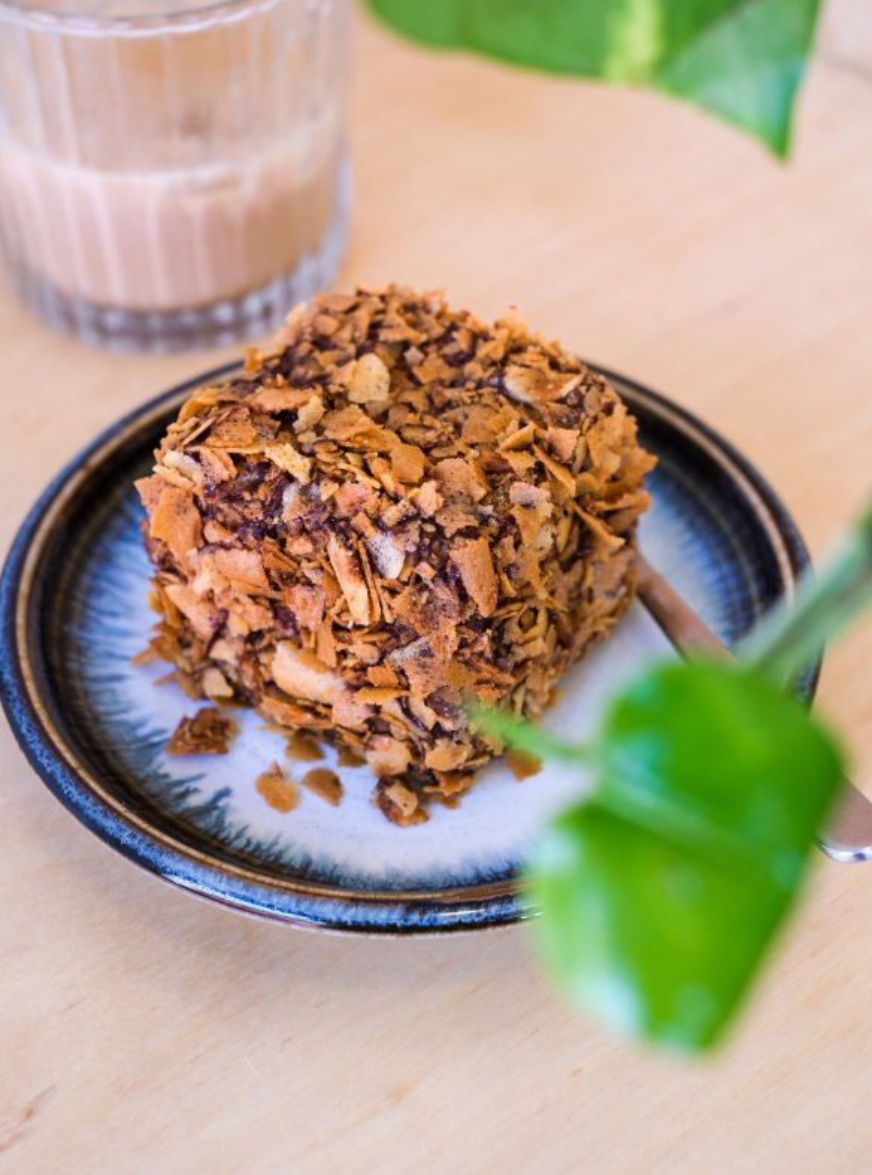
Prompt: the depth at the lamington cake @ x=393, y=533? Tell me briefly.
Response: The distance from the camera to the lamington cake @ x=393, y=533 is 12.5 inches.

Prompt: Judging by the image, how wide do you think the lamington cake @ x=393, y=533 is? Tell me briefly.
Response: The width of the lamington cake @ x=393, y=533 is 2.9 inches.

